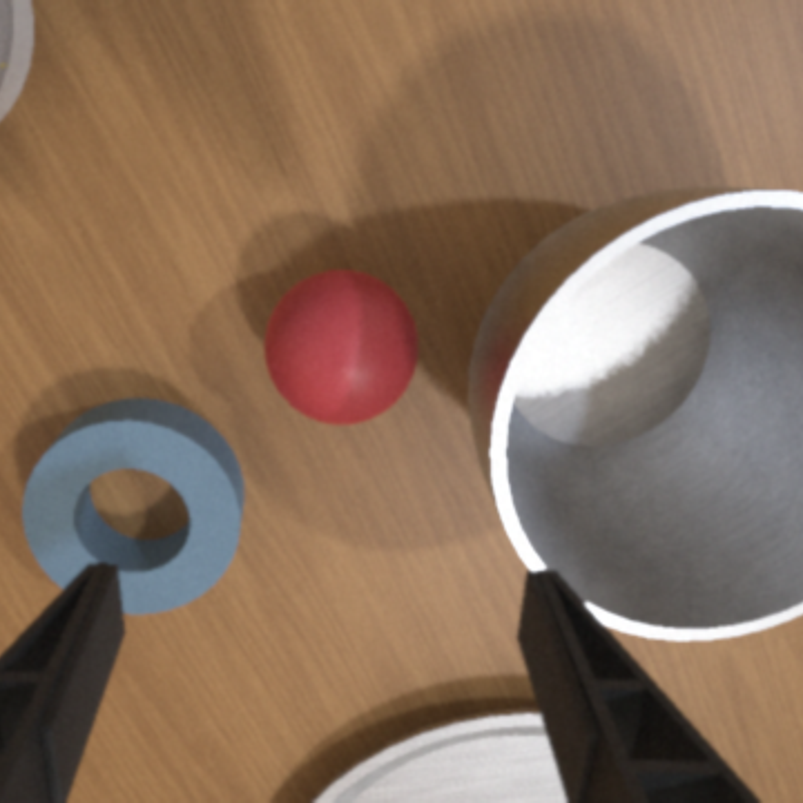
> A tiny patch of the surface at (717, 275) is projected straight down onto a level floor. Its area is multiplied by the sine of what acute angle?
30 deg
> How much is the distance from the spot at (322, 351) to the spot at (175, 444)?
5.4 centimeters
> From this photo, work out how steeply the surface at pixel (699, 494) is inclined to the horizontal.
74 deg
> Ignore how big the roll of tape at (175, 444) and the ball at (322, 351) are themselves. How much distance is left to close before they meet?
2.6 centimeters
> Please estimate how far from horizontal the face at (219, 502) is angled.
0 deg
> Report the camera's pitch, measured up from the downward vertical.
20 deg
